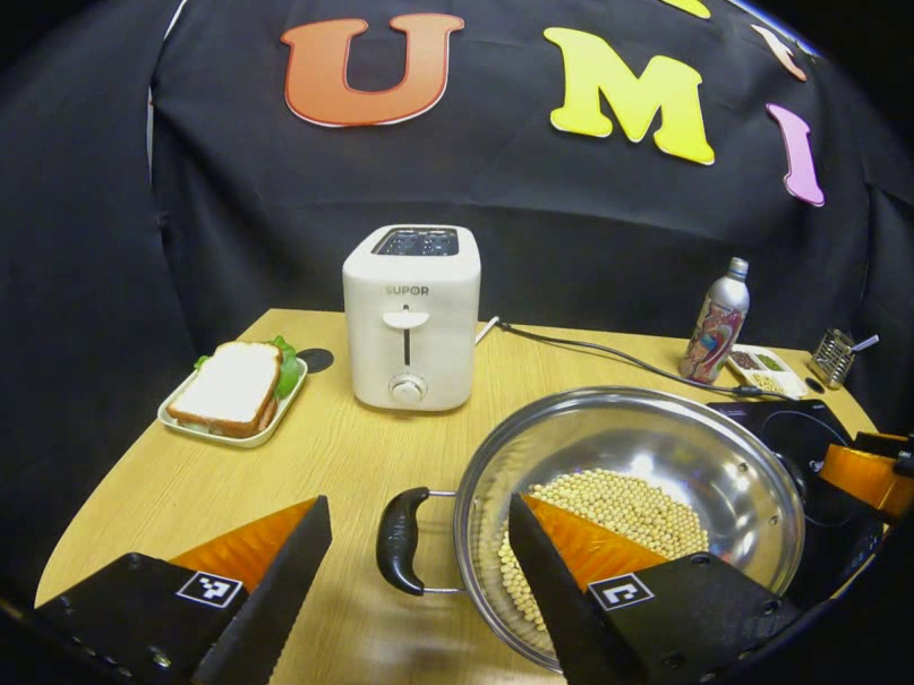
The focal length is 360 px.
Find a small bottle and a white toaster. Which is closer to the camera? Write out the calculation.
Small bottle: pixel (728, 297), depth ≈ 31.9 cm
White toaster: pixel (411, 268), depth ≈ 28.3 cm
Compare the depths: 28.3 < 31.9
Closer: white toaster
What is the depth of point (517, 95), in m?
0.42
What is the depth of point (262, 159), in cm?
46.0
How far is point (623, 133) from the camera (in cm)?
44.5
